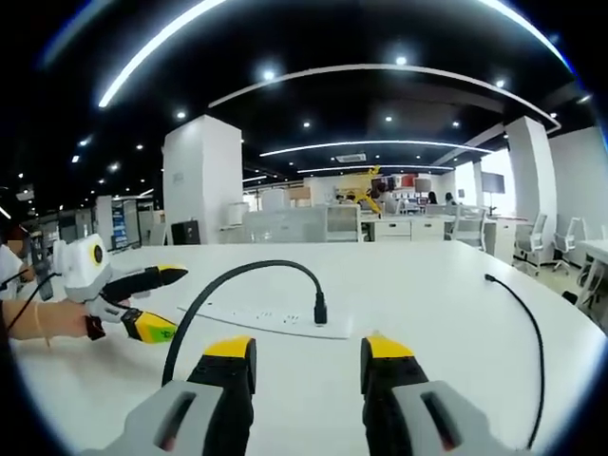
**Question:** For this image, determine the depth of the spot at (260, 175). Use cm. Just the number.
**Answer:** 537.5

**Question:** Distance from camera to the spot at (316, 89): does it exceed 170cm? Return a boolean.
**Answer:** true

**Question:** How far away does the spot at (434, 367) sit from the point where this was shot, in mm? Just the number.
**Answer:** 143

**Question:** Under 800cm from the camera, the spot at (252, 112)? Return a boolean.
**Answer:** true

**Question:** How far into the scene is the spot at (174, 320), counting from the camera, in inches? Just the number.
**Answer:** 10.2

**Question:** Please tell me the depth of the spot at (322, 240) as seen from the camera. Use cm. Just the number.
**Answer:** 92.1

